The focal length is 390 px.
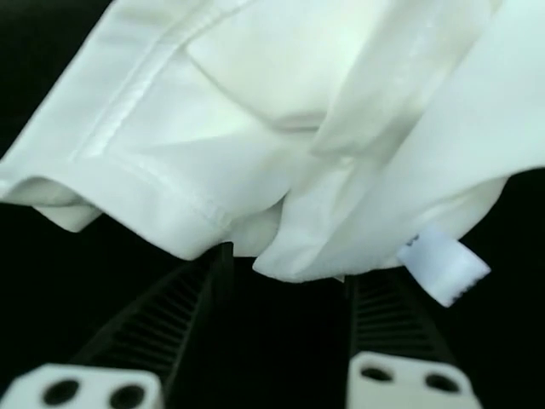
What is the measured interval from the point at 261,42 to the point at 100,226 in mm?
89

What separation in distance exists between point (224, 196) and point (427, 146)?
58 mm

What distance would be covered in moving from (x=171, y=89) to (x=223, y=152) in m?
0.023

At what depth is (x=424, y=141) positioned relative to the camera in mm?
99

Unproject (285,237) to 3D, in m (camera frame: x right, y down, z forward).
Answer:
(0.007, 0.012, 0.117)

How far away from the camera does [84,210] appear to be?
12.7 centimetres

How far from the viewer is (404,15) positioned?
9.5 centimetres

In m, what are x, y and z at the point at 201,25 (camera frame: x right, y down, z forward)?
(-0.016, -0.046, 0.104)

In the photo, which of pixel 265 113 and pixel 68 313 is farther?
pixel 68 313

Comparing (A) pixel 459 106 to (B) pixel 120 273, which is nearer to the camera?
(A) pixel 459 106

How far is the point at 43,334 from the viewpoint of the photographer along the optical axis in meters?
0.162

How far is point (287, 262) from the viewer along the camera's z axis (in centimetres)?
11.7

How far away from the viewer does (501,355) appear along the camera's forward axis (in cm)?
16.2

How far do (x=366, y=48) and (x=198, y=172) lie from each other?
0.056 metres

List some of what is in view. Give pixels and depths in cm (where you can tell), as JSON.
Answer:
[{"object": "white shirt", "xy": [256, 129], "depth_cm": 11.0}, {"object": "label", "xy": [443, 263]}]

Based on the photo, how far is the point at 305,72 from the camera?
104 millimetres

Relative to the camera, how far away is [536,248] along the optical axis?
0.144 meters
